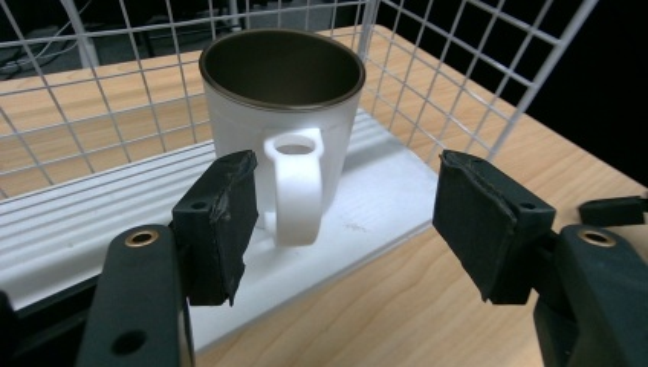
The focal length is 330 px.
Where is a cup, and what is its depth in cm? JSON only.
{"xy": [281, 74], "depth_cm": 21.8}
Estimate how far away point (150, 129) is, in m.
0.299
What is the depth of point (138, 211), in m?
0.220
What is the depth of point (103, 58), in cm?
146.6
